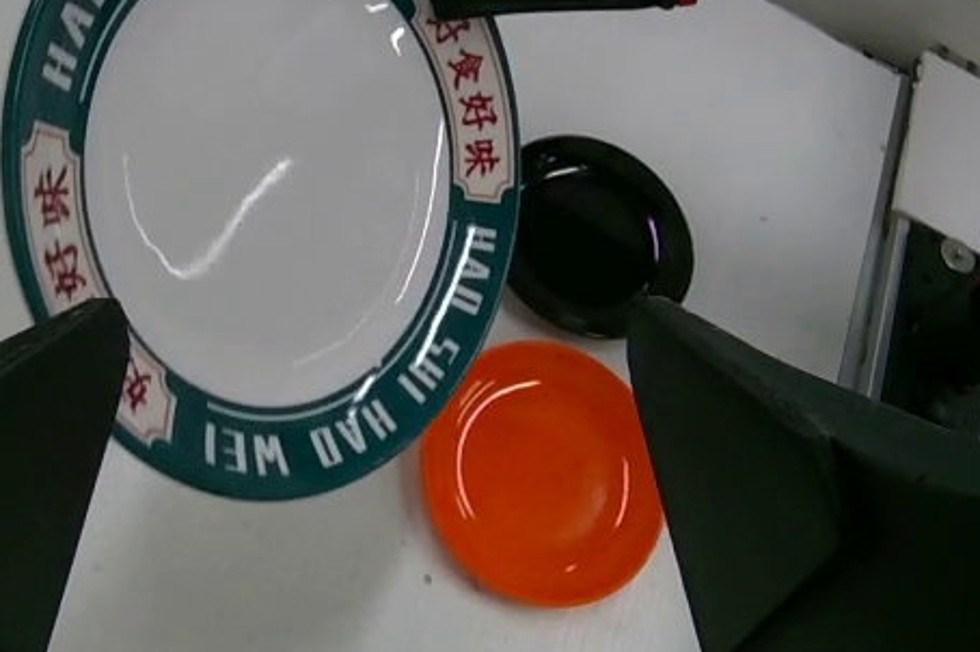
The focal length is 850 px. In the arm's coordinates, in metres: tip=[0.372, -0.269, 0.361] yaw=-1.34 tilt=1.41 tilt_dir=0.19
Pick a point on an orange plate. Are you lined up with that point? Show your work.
Orange plate: at (542, 501)
Where the gripper would land if lowered vertically: (295, 474)
Offset right in the image ≈ 0.164 m
Offset up in the image ≈ 0.038 m, ignoring height (the point only appears below the landing spot because of the viewpoint)
Image right, in the arm's axes = (cos(yaw), sin(yaw)) = (cos(-1.34), sin(-1.34)) = (0.229, -0.973)
Image up, in the arm's axes = (-sin(yaw), cos(yaw)) = (0.973, 0.229)
Move = offset right * image right + offset up * image up = 0.164 * (0.229, -0.973) + 0.038 * (0.973, 0.229) = (0.075, -0.151) m
Target = tip + move = (0.372, -0.269) + (0.075, -0.151) = (0.447, -0.420) m
Length of the move = sqrt(0.075^2 + (-0.151)^2) = 0.169 m
Lined up (within 0.02 m)? 0.169 >= 0.02, so no
